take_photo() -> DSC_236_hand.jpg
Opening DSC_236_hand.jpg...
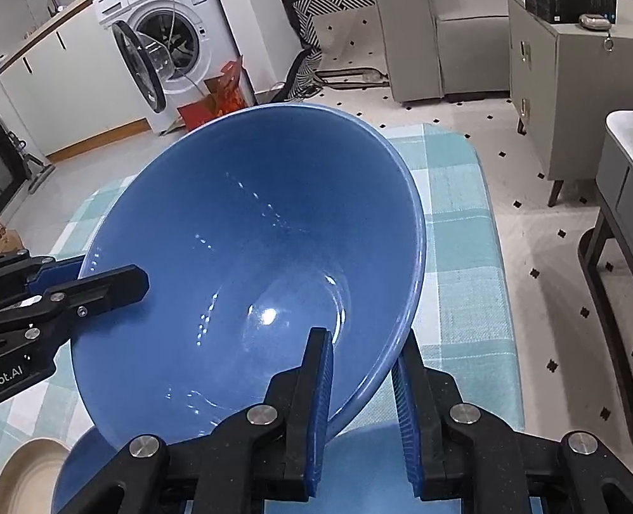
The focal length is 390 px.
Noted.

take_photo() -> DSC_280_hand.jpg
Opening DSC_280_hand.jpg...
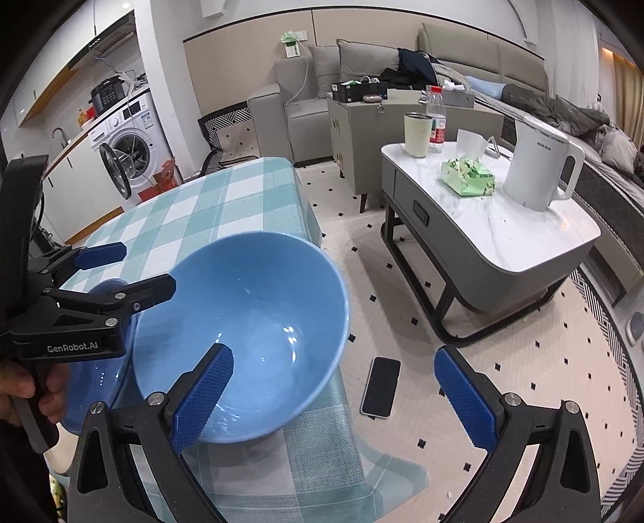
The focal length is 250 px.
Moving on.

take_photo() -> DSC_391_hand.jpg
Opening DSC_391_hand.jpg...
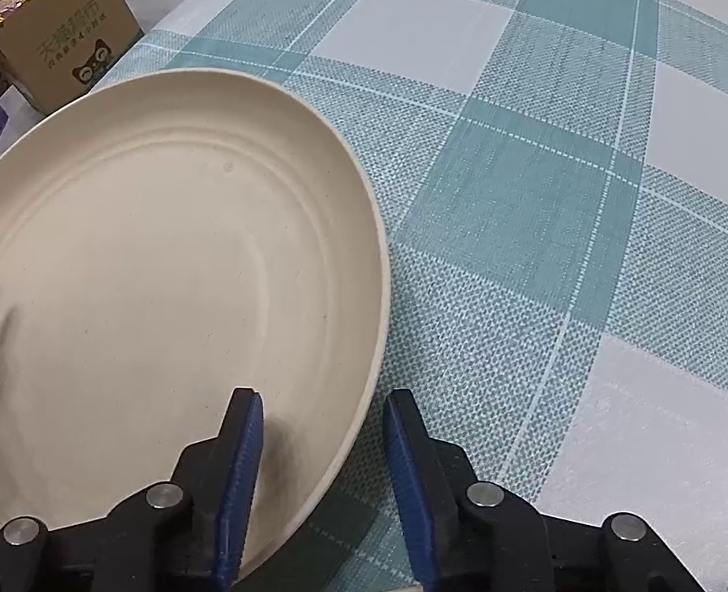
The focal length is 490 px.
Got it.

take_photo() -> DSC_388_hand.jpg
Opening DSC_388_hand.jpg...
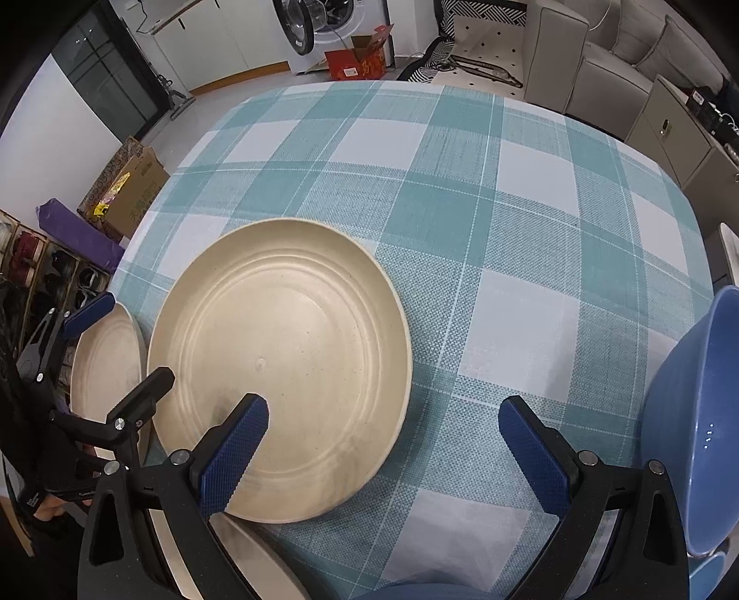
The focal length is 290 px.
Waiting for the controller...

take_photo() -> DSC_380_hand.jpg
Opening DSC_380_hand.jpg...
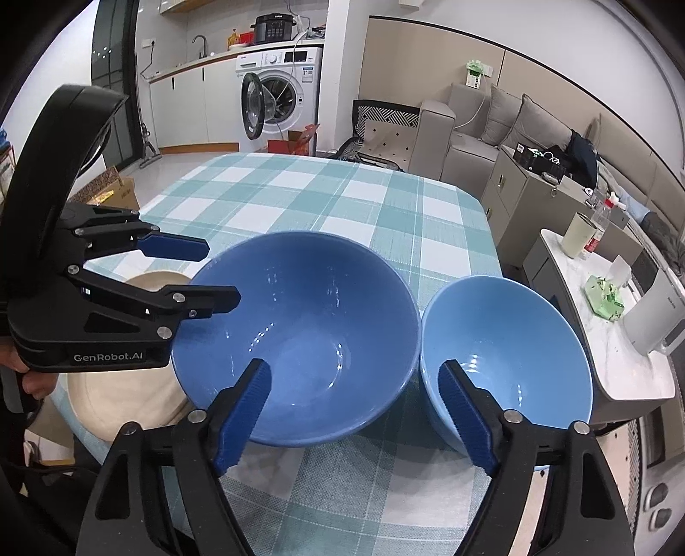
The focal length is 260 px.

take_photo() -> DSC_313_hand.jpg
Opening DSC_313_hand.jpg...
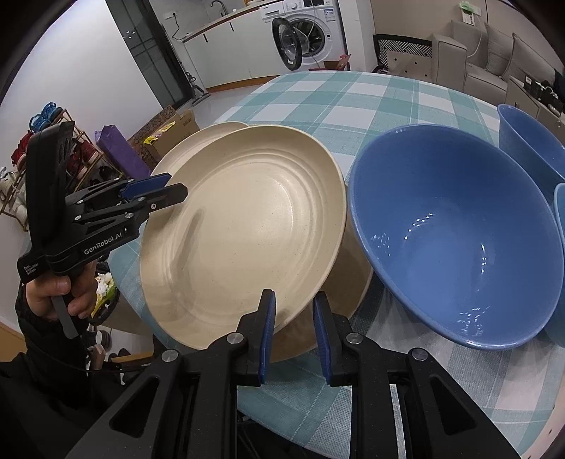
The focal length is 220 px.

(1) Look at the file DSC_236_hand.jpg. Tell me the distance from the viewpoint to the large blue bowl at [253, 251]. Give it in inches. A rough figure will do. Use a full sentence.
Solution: The large blue bowl at [253, 251] sits 9 in from the camera.
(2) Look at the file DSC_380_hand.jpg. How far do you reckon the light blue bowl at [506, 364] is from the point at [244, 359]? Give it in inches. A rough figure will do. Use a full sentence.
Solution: The distance of the light blue bowl at [506, 364] from the point at [244, 359] is about 10 in.
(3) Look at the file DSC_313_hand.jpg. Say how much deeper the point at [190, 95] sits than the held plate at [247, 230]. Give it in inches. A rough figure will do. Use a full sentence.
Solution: The depth offset of the point at [190, 95] relative to the held plate at [247, 230] is 69 in.
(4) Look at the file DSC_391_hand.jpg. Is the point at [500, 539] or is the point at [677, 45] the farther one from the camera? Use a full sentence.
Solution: Between the point at [500, 539] and the point at [677, 45], the one lying at greater depth is the point at [677, 45].
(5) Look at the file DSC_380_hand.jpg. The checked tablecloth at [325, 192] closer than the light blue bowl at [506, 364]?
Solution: No
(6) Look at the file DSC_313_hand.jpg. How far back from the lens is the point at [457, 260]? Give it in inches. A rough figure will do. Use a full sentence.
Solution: The estimated depth of the point at [457, 260] from the camera is 6 in.
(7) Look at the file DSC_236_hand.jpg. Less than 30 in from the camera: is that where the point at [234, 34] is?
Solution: No
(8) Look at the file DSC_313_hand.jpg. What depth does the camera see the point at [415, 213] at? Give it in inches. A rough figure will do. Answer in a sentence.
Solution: The camera's distance to the point at [415, 213] comes out to 6 in.
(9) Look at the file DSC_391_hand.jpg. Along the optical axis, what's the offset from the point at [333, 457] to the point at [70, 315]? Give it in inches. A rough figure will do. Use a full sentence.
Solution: Relative to the point at [333, 457], the point at [70, 315] is further back by 2 in.
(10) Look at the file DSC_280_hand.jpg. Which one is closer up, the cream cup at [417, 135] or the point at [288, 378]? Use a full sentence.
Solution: Comparing the cream cup at [417, 135] and the point at [288, 378], the smaller distance from the camera belongs to the point at [288, 378].
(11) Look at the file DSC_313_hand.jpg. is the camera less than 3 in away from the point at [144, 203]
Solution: No
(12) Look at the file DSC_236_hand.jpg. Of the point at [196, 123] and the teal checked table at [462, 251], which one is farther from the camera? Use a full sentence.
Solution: Between the teal checked table at [462, 251] and the point at [196, 123], the more distant from the lens is the point at [196, 123].
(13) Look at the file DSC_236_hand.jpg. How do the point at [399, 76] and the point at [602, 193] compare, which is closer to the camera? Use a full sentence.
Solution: The nearer to the camera, of the point at [399, 76] and the point at [602, 193], is the point at [602, 193].
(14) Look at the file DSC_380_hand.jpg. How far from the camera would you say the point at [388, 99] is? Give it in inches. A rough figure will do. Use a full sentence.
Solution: Measured from the camera, the point at [388, 99] is 65 in away.
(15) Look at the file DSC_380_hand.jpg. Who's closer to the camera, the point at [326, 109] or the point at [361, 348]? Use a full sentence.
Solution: Between the point at [326, 109] and the point at [361, 348], the one more in the foreground is the point at [361, 348].
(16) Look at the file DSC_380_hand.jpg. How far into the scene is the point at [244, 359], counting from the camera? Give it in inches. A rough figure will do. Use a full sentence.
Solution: Seen from the camera, the point at [244, 359] lies at a depth of 8 in.
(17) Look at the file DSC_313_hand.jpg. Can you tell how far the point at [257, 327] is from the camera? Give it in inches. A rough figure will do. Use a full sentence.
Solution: As far as I can tell, the point at [257, 327] is 3 in from the camera.
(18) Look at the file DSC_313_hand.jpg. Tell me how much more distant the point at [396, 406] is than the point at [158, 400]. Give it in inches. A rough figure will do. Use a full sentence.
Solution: The point at [396, 406] is farther from the camera than the point at [158, 400] by 3 in.
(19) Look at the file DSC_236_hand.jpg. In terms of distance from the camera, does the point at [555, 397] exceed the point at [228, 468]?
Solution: Yes
